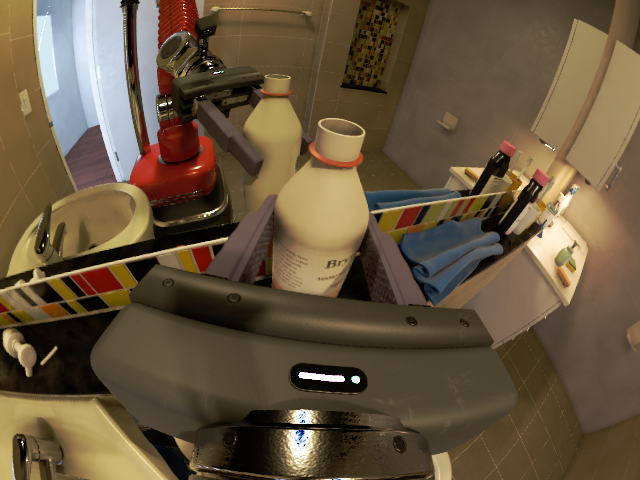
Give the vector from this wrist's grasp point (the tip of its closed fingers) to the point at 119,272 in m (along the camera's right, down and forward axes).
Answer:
(-0.230, 0.059, 0.004)

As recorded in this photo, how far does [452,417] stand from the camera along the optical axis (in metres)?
0.04

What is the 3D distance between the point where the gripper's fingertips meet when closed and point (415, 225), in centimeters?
26.2

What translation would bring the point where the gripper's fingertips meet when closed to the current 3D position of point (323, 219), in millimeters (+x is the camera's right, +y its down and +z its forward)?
(3, 9, -65)

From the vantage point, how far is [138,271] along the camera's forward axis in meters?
0.22

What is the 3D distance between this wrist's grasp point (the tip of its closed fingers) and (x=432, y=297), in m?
0.26

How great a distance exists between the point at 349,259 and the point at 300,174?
0.07 m

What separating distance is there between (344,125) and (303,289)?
0.12 m

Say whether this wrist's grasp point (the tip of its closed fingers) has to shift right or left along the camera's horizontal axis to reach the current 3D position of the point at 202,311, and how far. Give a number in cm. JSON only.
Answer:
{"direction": "left", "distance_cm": 3.3}

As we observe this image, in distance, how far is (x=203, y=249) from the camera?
0.25 metres

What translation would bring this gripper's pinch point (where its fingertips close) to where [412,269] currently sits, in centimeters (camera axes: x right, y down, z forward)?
(15.6, 7.1, 17.7)

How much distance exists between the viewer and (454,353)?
62mm

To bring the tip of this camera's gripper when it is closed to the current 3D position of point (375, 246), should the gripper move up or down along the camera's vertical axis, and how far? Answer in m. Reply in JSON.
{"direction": "down", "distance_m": 0.025}

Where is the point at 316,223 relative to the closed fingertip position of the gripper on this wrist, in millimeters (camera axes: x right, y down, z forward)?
(-1, 11, -64)

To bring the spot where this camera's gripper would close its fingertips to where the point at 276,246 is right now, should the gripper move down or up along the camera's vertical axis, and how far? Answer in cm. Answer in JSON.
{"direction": "down", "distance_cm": 2.6}

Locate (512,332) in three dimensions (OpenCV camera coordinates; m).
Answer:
(0.927, 0.445, 0.851)

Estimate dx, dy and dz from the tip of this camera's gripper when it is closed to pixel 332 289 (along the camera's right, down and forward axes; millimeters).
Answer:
(11, 62, -9)

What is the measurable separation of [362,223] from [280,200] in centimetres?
5.6

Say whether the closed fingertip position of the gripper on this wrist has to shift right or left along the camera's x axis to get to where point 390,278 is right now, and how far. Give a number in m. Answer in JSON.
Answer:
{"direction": "right", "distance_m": 0.036}

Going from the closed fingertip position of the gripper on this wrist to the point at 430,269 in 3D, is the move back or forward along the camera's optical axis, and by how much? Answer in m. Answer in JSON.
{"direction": "forward", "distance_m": 0.157}
